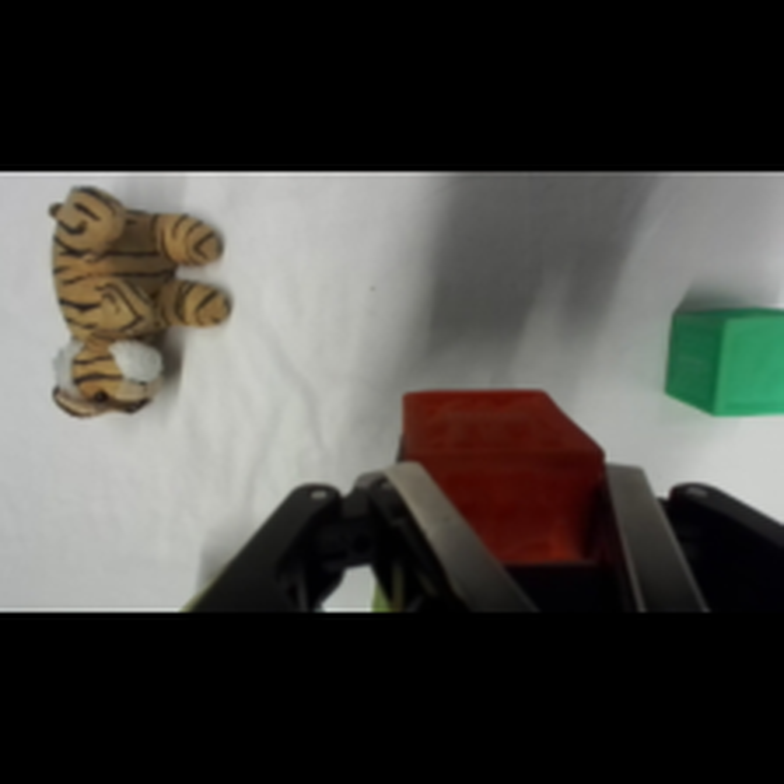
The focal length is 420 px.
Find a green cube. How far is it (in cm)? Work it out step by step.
Location: (722, 362)
Edge pixels: (724, 313), (724, 414)
Apparent size = 414 − 313 = 101 px
Physical size ≈ 5.7 cm
Distance from the camera = focal length × physical size / apparent size = 420 × 5.7 / 101 = 23.7 cm
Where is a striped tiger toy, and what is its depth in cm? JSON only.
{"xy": [117, 288], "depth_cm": 22.8}
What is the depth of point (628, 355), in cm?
28.5
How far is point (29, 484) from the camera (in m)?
0.340
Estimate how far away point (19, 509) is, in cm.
34.6
